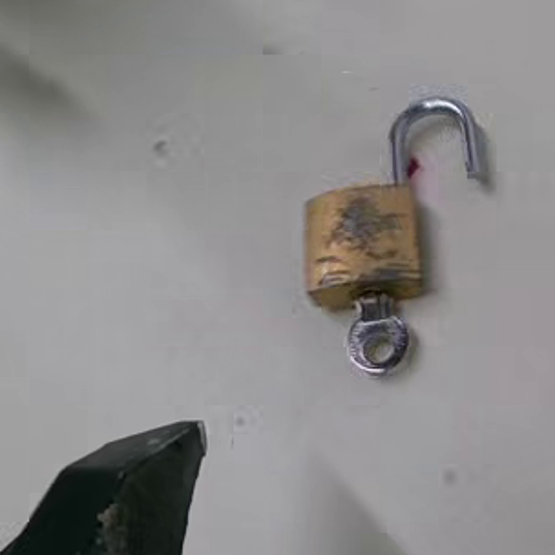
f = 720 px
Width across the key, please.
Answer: ~1.2 cm
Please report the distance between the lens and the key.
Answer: ~14.4 cm
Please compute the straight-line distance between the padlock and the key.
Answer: ~1.9 cm
